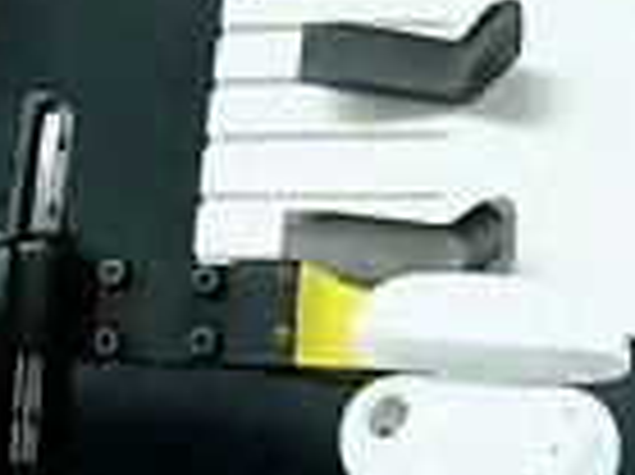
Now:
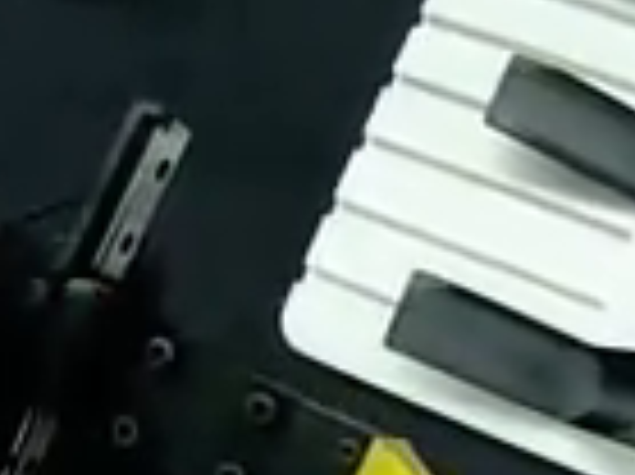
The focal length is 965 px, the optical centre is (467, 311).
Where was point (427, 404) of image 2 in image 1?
hidden
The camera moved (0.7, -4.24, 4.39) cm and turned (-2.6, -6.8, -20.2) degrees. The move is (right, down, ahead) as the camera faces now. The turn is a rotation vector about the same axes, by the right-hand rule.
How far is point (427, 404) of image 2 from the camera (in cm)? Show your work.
Match in image 1: hidden, so can't triangulate
Depth by eye: about 25.4 cm
